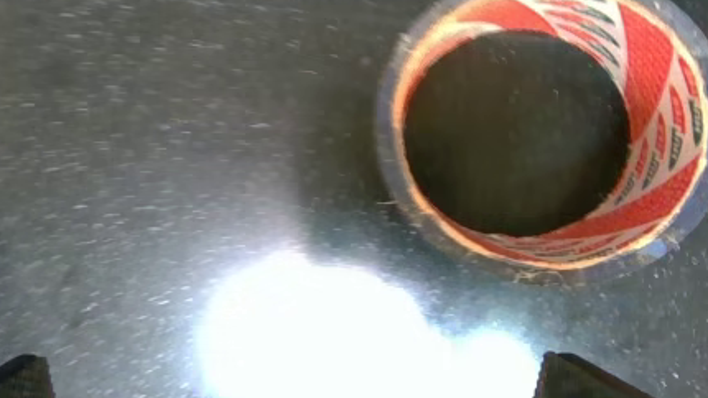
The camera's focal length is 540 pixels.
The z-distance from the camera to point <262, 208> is 21.8 centimetres.
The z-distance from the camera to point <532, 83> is 20.3 centimetres.
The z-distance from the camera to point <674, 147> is 16.5 centimetres.
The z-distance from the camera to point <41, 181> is 23.0 centimetres.
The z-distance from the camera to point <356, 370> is 21.5 centimetres.
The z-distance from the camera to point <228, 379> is 22.2 centimetres.
